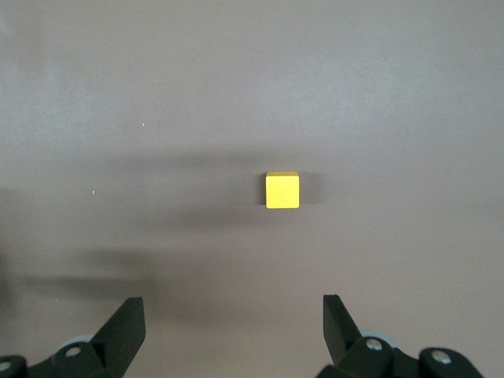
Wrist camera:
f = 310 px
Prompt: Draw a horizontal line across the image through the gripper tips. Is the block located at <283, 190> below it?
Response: No.

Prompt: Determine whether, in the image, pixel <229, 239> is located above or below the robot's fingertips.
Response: Above.

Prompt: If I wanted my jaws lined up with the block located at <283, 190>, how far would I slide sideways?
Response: 58 mm right.

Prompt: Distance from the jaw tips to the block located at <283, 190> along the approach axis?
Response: 307 mm.

